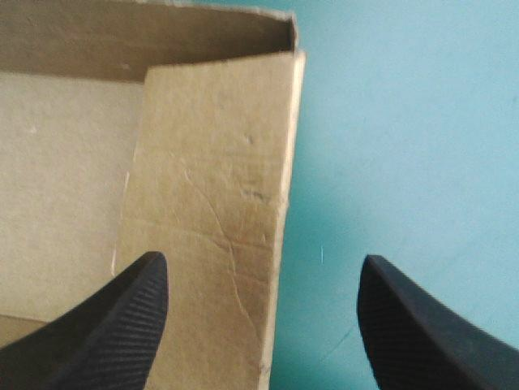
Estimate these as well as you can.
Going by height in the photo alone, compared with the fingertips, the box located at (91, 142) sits higher.
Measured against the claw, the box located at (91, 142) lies left.
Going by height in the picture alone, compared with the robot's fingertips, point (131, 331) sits lower.
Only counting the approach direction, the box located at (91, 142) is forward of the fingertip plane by 6.1 inches.
